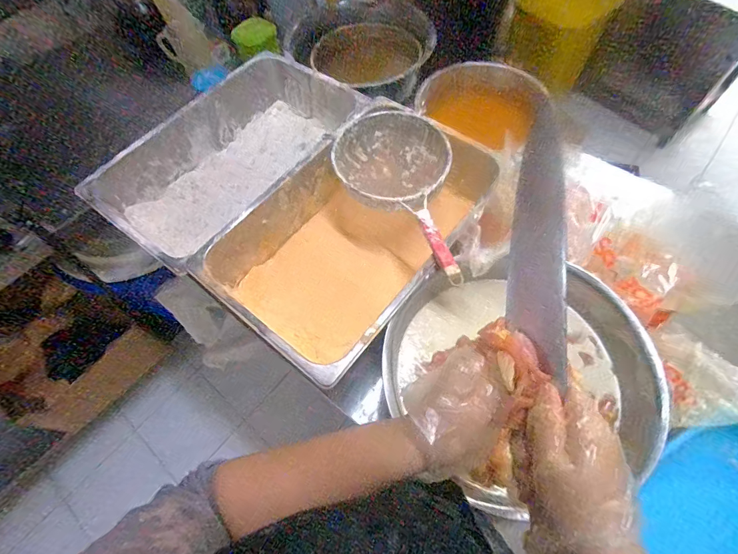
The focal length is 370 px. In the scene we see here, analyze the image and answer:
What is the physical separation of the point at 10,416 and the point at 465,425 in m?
1.353

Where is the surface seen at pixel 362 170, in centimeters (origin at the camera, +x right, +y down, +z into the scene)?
(-1.4, -22.0, 76.4)

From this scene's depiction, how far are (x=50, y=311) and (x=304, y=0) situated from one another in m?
1.064

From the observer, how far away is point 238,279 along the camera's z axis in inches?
27.43

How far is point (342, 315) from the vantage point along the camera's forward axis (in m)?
0.703

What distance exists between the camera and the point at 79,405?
112.7 centimetres

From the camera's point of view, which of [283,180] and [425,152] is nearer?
[283,180]

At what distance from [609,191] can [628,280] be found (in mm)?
308

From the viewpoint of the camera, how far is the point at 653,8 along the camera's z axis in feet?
5.132

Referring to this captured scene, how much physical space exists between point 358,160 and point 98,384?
104.9cm

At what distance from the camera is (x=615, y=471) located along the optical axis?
0.253 m

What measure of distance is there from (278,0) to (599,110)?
1.635m

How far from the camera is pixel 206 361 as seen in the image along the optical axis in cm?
104.1

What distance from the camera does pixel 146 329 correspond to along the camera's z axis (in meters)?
1.141

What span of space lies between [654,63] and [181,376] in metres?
2.352

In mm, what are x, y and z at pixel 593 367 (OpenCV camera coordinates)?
(353, 142, 584)

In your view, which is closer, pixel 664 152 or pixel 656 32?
pixel 656 32

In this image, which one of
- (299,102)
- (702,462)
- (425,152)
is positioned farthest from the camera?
(299,102)

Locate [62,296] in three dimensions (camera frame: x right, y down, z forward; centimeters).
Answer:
(-79.7, 5.1, 96.8)

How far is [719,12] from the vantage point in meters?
1.523

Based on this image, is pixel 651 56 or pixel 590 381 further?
pixel 651 56

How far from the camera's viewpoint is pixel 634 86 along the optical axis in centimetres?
174.9

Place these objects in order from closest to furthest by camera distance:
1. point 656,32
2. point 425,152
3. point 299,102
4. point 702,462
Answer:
point 702,462 → point 425,152 → point 299,102 → point 656,32
